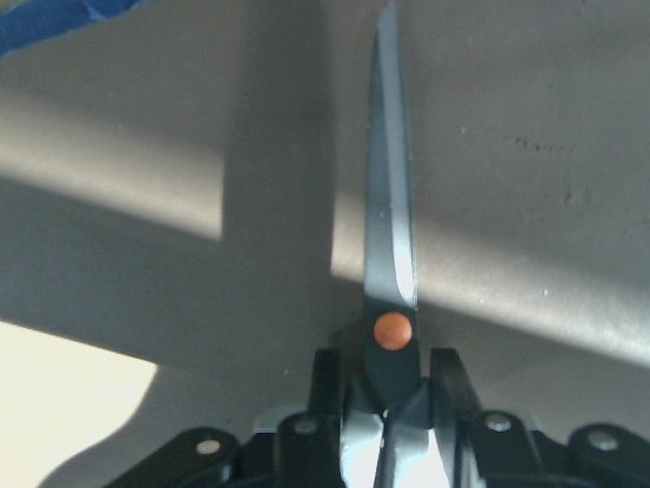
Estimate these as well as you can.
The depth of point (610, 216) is 14.5 centimeters.
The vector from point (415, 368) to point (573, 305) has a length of 4.9 centimeters.
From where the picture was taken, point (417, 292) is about 15.0 centimeters away.
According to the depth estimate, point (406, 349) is 14.4 centimeters from the camera.
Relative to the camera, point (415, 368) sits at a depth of 14.4 centimeters.
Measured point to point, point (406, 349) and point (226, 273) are 5.3 centimeters apart.
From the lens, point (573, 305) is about 15.1 centimeters away.
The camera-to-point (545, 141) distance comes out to 14.2 centimeters.
